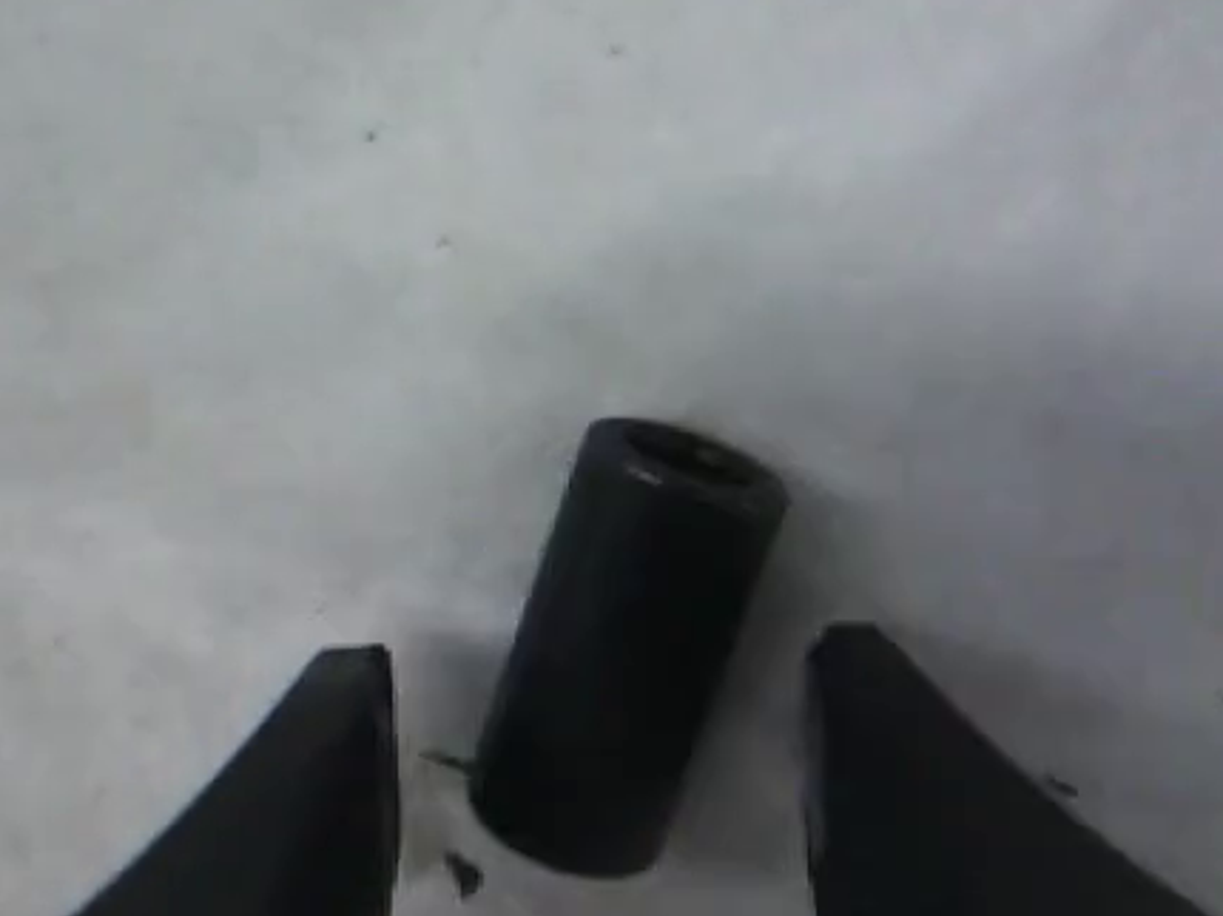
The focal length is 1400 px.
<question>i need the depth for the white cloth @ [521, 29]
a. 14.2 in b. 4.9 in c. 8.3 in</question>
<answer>b.</answer>
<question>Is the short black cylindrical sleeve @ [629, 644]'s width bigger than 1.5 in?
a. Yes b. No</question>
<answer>b.</answer>
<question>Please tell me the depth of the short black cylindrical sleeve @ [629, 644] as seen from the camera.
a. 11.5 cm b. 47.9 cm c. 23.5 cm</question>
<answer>a.</answer>
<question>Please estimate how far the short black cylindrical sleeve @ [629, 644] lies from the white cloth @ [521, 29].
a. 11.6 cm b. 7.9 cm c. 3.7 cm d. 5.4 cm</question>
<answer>d.</answer>
